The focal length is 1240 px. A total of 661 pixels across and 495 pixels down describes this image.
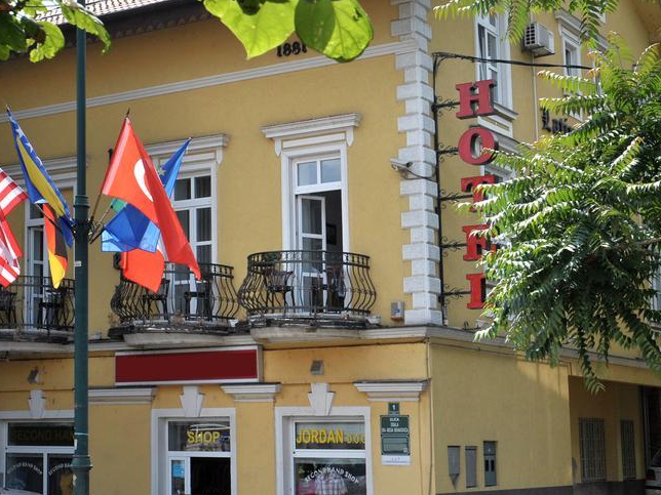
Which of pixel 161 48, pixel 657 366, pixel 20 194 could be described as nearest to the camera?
pixel 657 366

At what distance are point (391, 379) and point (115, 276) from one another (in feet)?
19.0

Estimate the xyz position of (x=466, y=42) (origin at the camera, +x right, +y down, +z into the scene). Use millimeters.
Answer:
(2305, -3480, 20782)

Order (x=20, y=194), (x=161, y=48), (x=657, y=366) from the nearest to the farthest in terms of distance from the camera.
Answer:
1. (x=657, y=366)
2. (x=20, y=194)
3. (x=161, y=48)

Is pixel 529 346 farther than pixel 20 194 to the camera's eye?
No

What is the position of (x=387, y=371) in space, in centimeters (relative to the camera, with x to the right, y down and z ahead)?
(88, 190, 1904)

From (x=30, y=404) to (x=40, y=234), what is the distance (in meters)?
3.13

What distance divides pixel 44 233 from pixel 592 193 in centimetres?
1364

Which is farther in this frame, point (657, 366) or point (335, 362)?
point (335, 362)

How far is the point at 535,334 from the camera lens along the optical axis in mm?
10289

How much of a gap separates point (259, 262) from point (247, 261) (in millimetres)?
704

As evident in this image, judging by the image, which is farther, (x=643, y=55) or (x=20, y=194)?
(x=20, y=194)

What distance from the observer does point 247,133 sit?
20.7 m

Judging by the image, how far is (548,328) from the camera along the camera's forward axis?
10.1 meters

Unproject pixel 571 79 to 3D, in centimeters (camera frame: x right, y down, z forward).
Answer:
(211, -147, 1071)

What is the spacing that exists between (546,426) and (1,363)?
10.2 metres

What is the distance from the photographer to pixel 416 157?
19.0 meters

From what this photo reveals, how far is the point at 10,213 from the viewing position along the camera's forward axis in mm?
23337

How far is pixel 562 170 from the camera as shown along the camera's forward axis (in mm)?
10368

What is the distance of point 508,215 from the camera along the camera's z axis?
34.8 ft

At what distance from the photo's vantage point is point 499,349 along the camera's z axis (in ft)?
68.4

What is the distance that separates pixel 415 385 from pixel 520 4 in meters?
9.44

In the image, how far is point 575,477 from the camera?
2577 centimetres
